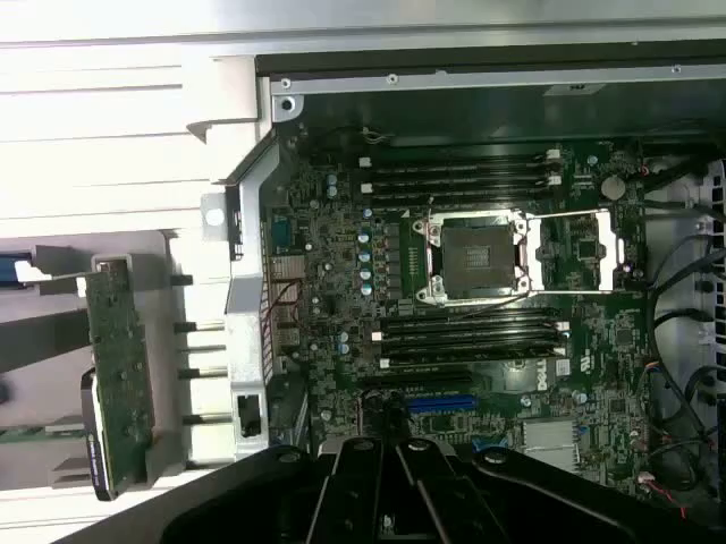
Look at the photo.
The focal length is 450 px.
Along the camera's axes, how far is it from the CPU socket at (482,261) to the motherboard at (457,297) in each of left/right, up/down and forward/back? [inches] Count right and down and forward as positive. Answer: [-0.8, +1.1, +0.0]
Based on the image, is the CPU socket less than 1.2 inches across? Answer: no
